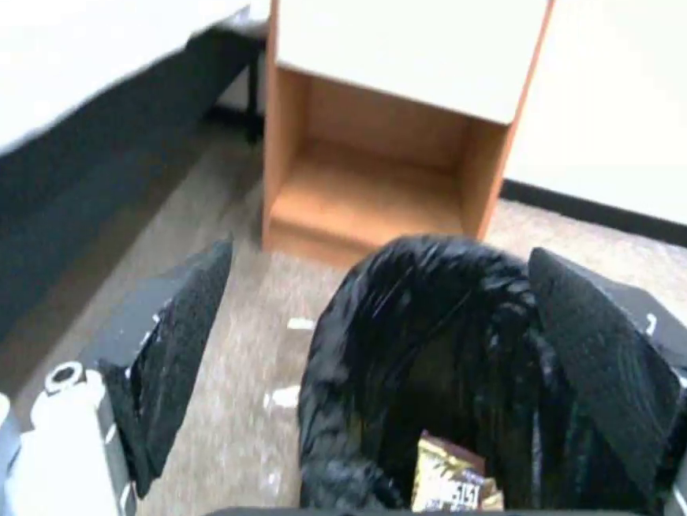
Q1. The spot at pixel <279, 11> — depth?
A1. Measured from the camera, the spot at pixel <279, 11> is 555 millimeters away.

Q2. Camera-to-spot at pixel <517, 359> range?
A2. Measured from the camera, the spot at pixel <517, 359> is 347 millimeters away.

Q3. From the camera, how far is the spot at pixel <293, 136>?
A3. The distance between the lens and the spot at pixel <293, 136> is 783 millimeters.

Q4. Please tell me whether the spot at pixel <543, 153> or the spot at pixel <276, 466> is farther from the camera.
A4. For the spot at pixel <543, 153> versus the spot at pixel <276, 466>, the deeper object is the spot at pixel <543, 153>.

Q5. Relative to the camera, is the spot at pixel <590, 200> farther off than the spot at pixel <171, 26>? (yes/no)
A5. yes

Q6. I'm wondering how far the spot at pixel <293, 136> is from the spot at pixel <279, 11>.
A6. The direct distance between the spot at pixel <279, 11> and the spot at pixel <293, 136> works out to 242 millimeters.

